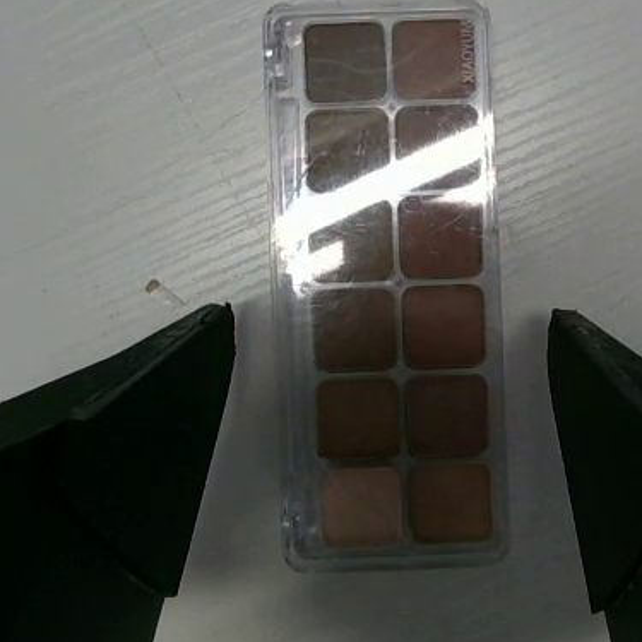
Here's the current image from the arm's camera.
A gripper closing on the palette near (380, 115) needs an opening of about 5.4cm.
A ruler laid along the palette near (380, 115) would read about 13.5cm.
